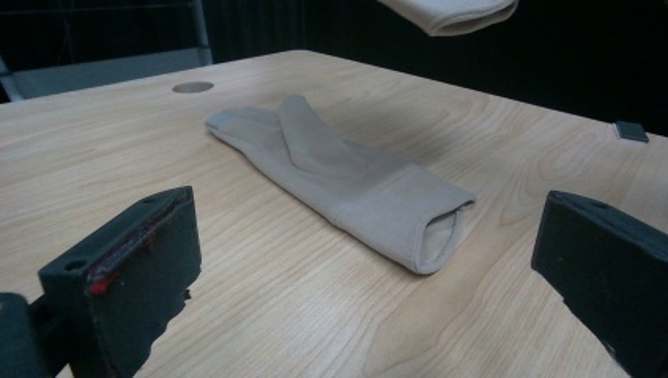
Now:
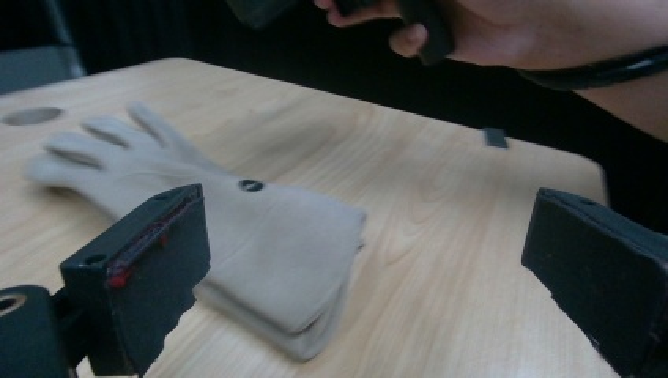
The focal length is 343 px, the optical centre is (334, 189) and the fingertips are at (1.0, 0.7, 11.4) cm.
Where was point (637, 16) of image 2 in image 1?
out of view
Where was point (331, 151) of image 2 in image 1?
[444, 129]
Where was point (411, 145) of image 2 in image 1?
[529, 131]
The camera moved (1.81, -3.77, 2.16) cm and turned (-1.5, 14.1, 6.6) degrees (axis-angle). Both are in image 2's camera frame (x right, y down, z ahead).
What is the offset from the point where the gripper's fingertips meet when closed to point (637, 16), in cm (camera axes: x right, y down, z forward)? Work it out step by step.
Match in image 1: out of view, so can't triangulate
Estimated depth ≈ 18.8 cm
Right of the camera = (x - centre x) × depth / focal length = (637 - 334) × 18.8 / 343 = 16.6 cm
Down from the camera = (y - centre y) × depth / focal length = (16 - 189) × 18.8 / 343 = -9.5 cm
Offset = (right, down, depth) - fingertips = (16.6, -9.5, 18.8) - (1.0, 0.7, 11.4) = (15.6, -10.2, 7.4) cm
Between the fingers? no
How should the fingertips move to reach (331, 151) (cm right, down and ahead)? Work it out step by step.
Match in image 1: (444, 129)
Lens distortion: small
Corrected for the turn = (444, 129) rotated by (1.5, -14.1, -6.6) degrees = (349, 115)
Shift in y = 115 - 151 = -36 px
Pixels from centre = 115 - 189 = -74 px
Depth = (focal length × move down - pixels from centre × move ahead) / shift = (343 × (-3.77) - (-74) × 2.16) / (-36) = (-1293.11 - (-159.84)) / (-36) = -1133.27 / (-36) = 31.5 cm
Right of the camera = (x - centre x) × depth / focal length = (331 - 334) × 31.5 / 343 = -0.3 cm
Down from the camera = (y - centre y) × depth / focal length = (151 - 189) × 31.5 / 343 = -3.5 cm
Offset = (right, down, depth) - fingertips = (-0.3, -3.5, 31.5) - (1.0, 0.7, 11.4) = (-1.3, -4.2, 20.1) cm
Between the fingers? no
